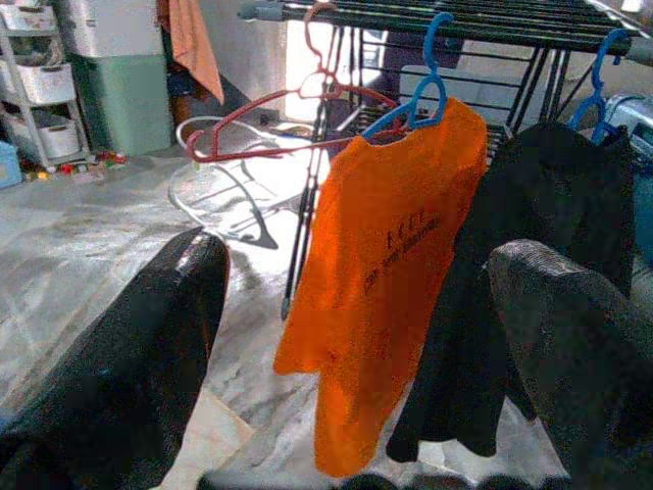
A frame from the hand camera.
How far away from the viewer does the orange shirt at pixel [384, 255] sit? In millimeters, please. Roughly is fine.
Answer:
484 mm.
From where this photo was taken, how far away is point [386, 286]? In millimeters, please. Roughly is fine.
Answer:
506 mm.
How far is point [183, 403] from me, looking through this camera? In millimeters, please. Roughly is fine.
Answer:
77 mm.
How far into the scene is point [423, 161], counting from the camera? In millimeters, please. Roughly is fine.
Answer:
495 mm.
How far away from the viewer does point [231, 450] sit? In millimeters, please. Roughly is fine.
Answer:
860 mm.
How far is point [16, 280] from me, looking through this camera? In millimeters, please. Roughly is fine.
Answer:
1206 mm.
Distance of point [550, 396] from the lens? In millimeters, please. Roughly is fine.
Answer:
78 mm.
